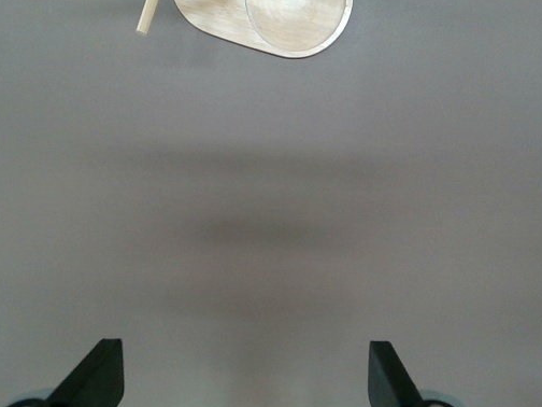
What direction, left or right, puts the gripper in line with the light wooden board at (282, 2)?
right

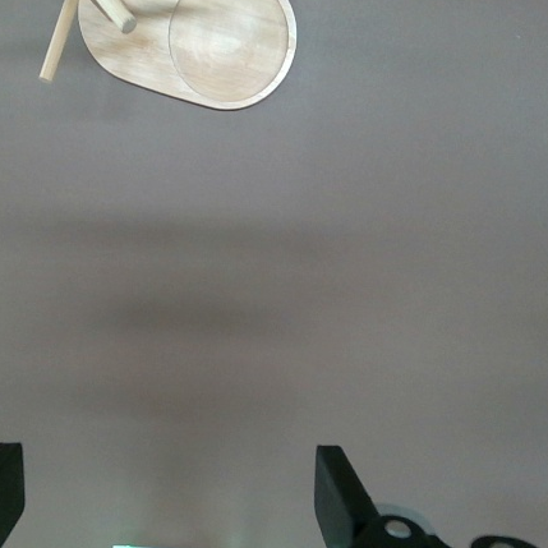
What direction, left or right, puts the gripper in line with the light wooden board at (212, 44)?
right

